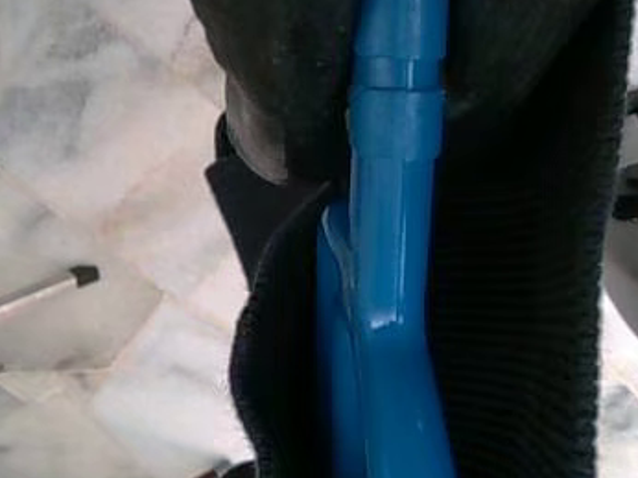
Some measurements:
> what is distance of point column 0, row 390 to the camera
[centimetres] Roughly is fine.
112 centimetres.
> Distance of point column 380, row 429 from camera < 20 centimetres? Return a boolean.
True
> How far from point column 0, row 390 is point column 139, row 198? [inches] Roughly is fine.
16 inches.
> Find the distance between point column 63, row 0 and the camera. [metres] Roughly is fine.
0.88 metres.
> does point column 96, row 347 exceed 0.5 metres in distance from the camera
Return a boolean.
True
